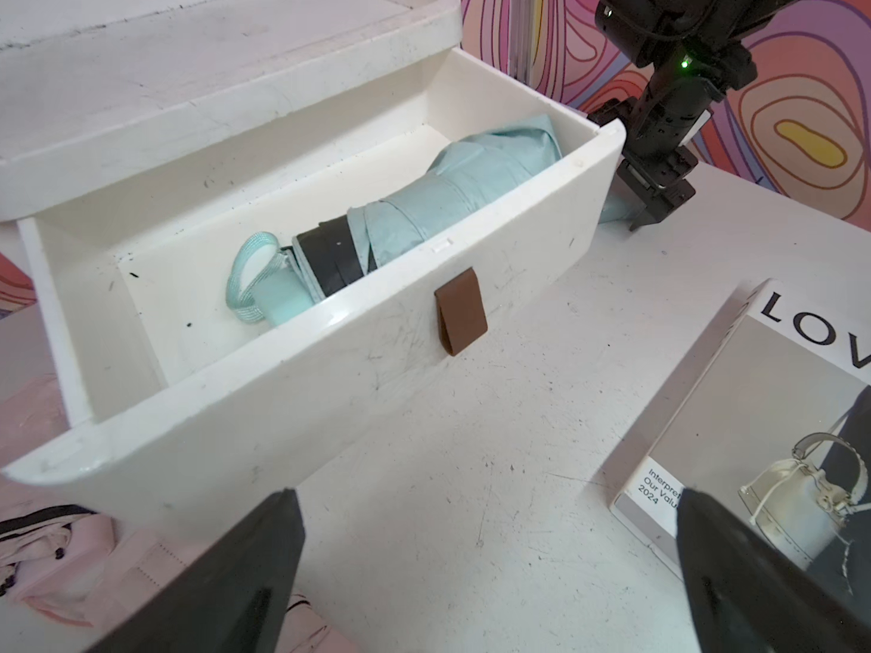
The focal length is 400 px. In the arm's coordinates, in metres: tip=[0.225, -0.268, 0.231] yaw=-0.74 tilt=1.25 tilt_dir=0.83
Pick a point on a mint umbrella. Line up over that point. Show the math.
Mint umbrella: pixel (449, 198)
Spot straight below the gripper: (490, 636)
Offset right in the picture ≈ -0.018 m
Offset up in the picture ≈ 0.137 m
Picture right, in the arm's axes = (cos(yaw), sin(yaw)) = (cos(-0.74), sin(-0.74)) = (0.738, -0.674)
Picture up, in the arm's axes = (-sin(yaw), cos(yaw)) = (0.674, 0.738)
Move = offset right * picture right + offset up * picture up = -0.018 * (0.738, -0.674) + 0.137 * (0.674, 0.738) = (0.079, 0.113) m
New position = tip + move = (0.225, -0.268) + (0.079, 0.113) = (0.304, -0.155) m
Distance to move = sqrt(0.079^2 + 0.113^2) = 0.138 m
Lined up before the move (within 0.02 m)? 0.138 >= 0.02, so no
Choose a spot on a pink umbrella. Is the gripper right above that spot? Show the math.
Pink umbrella: pixel (52, 532)
Spot straight below the gripper: (490, 636)
Offset right in the picture ≈ -0.288 m
Offset up in the picture ≈ 0.047 m
Picture right, in the arm's axes = (cos(yaw), sin(yaw)) = (cos(-0.74), sin(-0.74)) = (0.738, -0.674)
Picture up, in the arm's axes = (-sin(yaw), cos(yaw)) = (0.674, 0.738)
Move = offset right * picture right + offset up * picture up = -0.288 * (0.738, -0.674) + 0.047 * (0.674, 0.738) = (-0.181, 0.229) m
New position = tip + move = (0.225, -0.268) + (-0.181, 0.229) = (0.044, -0.039) m
Distance to move = sqrt((-0.181)^2 + 0.229^2) = 0.292 m
Lined up (within 0.02 m)? 0.292 >= 0.02, so no
